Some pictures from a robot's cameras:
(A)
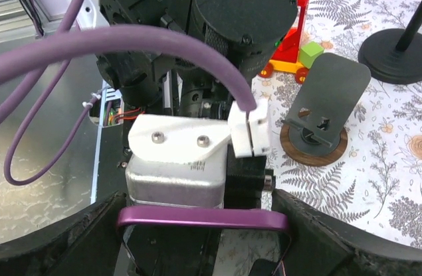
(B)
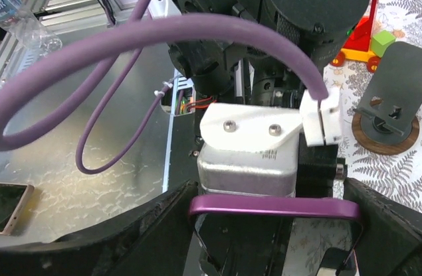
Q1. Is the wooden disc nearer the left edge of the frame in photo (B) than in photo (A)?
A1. no

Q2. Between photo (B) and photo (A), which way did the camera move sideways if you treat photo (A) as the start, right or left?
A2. left

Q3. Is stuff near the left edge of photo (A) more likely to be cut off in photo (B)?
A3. no

